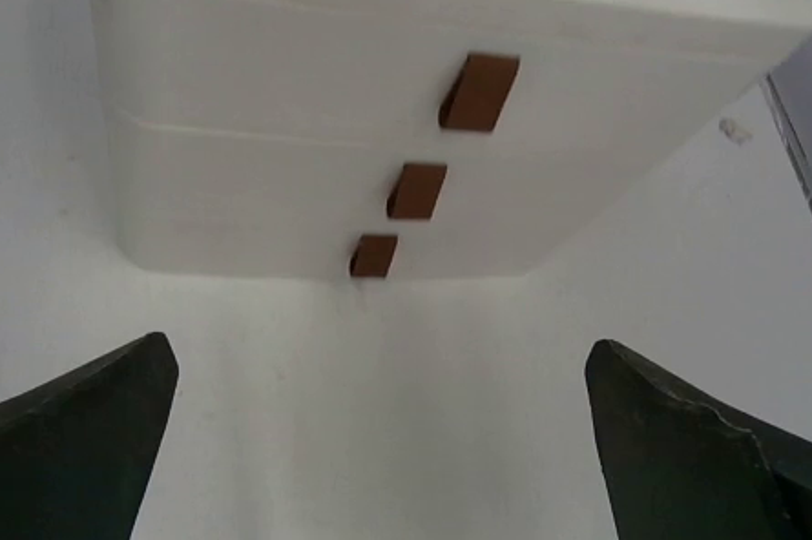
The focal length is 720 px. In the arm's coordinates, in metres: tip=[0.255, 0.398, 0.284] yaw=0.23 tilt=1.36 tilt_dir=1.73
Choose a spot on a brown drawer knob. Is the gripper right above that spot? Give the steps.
Brown drawer knob: pixel (475, 101)
Going straight down, the gripper lands at: (238, 517)
Error right in the image ≈ 0.050 m
Error up in the image ≈ 0.126 m
Image right, in the arm's axes = (cos(yaw), sin(yaw)) = (cos(0.23), sin(0.23)) = (0.974, 0.228)
Image up, in the arm's axes = (-sin(yaw), cos(yaw)) = (-0.228, 0.974)
Move = error right * image right + error up * image up = 0.050 * (0.974, 0.228) + 0.126 * (-0.228, 0.974) = (0.020, 0.134) m
Goal = tip + move = (0.255, 0.398) + (0.020, 0.134) = (0.275, 0.532) m
Distance to move = sqrt(0.020^2 + 0.134^2) = 0.135 m
Lined up (within 0.02 m)? 0.135 >= 0.02, so no
